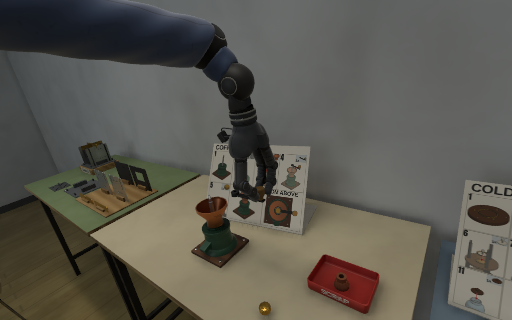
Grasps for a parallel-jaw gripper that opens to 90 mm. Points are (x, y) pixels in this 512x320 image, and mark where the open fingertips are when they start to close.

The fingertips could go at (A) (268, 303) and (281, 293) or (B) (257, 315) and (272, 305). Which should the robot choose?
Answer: B

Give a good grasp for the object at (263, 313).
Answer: [[254, 313], [275, 309]]

